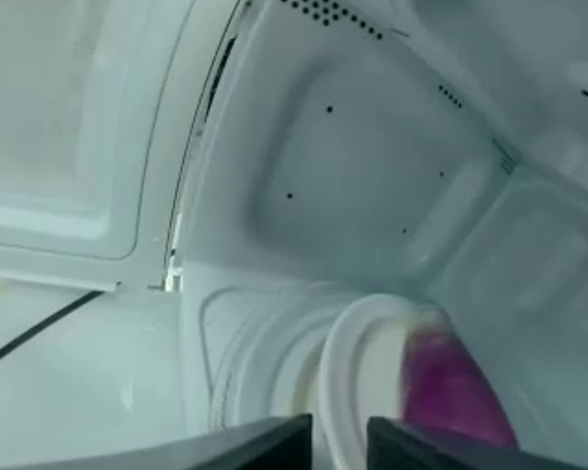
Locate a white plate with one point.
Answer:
(365, 362)

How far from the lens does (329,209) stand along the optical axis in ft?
0.67

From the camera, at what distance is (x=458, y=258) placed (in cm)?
25.6

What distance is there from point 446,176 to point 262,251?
164 millimetres

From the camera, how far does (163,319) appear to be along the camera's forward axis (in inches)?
7.38

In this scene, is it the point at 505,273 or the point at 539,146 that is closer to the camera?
the point at 539,146

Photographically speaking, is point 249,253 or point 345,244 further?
point 345,244

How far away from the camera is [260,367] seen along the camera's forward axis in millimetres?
126

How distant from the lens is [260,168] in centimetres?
16.4

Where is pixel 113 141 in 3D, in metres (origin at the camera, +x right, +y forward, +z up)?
(-0.098, 0.142, 0.052)

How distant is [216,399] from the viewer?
0.11 metres

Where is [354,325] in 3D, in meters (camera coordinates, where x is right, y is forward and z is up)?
(0.033, 0.145, -0.050)

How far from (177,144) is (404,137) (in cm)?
14.4

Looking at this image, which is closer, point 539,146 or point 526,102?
point 526,102

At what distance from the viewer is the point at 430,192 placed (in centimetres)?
22.3

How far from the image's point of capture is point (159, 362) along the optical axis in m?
0.16

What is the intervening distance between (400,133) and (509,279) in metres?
0.17

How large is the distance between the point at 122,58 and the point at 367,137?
14.6 centimetres
